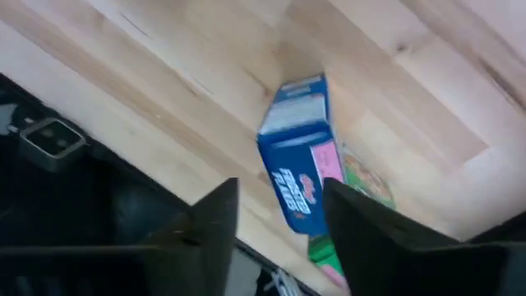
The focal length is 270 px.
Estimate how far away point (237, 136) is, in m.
0.285
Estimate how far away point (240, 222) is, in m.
0.342
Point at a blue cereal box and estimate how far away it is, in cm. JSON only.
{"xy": [297, 140], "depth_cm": 13.9}
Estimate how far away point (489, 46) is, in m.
0.204
